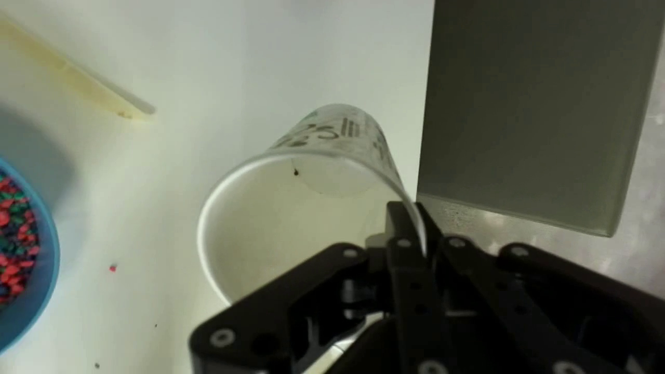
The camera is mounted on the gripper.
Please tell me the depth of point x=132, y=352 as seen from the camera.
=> 34.5 centimetres
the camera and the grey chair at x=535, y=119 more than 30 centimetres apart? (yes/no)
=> Yes
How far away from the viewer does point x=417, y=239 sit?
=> 13.5 centimetres
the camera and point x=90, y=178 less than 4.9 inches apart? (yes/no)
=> No
